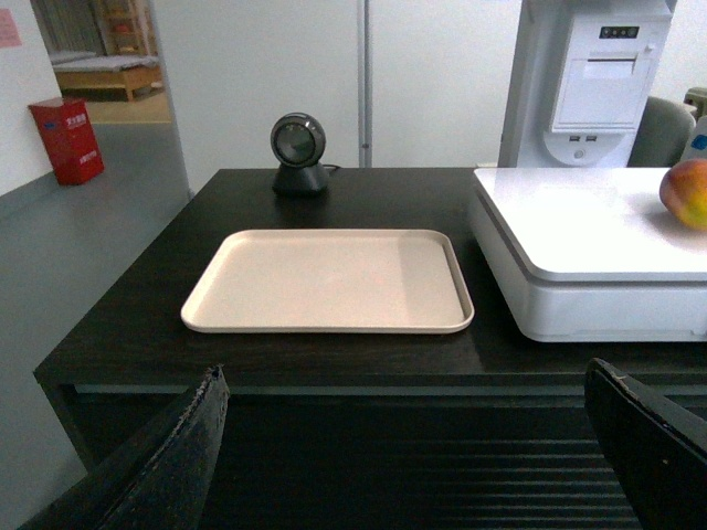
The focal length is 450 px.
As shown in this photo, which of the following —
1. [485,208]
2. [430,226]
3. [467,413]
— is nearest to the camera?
[467,413]

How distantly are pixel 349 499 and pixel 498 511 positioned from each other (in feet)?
0.53

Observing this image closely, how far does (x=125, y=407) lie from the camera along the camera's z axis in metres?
0.42

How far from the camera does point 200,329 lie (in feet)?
1.44

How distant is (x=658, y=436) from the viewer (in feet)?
0.26

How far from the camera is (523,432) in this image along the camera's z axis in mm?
417

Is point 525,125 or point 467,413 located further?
point 525,125

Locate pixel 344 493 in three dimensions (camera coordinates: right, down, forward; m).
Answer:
(-0.022, 0.225, 0.457)

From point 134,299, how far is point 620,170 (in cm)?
63.4

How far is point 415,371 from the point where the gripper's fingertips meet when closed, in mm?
303

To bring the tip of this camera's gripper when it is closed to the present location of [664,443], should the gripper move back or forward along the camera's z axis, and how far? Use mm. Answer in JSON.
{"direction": "back", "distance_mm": 24}

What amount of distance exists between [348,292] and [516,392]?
0.21 metres

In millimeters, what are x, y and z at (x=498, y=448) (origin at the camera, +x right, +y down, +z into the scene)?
(128, 167, 427)

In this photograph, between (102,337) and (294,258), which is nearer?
(102,337)

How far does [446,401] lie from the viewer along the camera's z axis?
40.5cm

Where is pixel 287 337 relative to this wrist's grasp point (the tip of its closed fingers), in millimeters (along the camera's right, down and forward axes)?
(-85, 39, 340)

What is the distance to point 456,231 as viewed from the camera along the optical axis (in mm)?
638

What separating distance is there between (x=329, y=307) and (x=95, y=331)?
0.24 metres

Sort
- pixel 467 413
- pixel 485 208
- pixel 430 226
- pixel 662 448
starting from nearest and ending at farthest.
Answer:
pixel 662 448 < pixel 467 413 < pixel 485 208 < pixel 430 226

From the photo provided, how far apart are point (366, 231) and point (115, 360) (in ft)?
1.12

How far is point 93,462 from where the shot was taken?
45.6 centimetres

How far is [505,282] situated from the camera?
0.45 meters

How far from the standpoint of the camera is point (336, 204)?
729 mm

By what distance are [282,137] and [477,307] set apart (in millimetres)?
448

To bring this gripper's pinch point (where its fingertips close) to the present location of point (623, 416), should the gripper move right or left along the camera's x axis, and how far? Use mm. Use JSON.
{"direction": "right", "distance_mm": 38}

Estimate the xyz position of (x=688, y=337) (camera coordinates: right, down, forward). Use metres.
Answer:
(0.288, 0.055, 0.394)

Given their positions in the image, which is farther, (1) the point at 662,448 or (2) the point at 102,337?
(2) the point at 102,337
